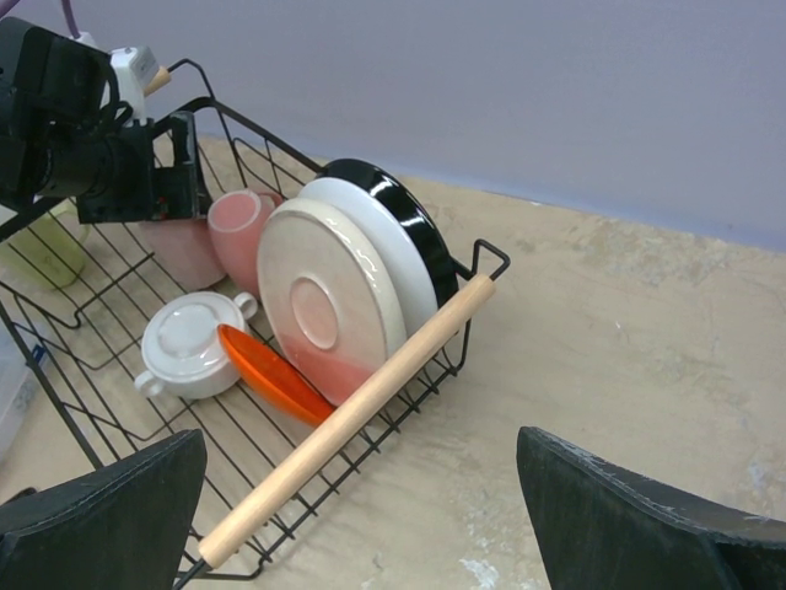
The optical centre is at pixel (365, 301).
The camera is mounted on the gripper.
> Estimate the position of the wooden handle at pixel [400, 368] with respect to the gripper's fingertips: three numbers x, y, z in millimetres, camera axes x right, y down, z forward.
(25, 7, 201)
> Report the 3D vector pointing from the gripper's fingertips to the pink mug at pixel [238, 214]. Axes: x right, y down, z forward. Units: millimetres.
(-127, -125, 398)
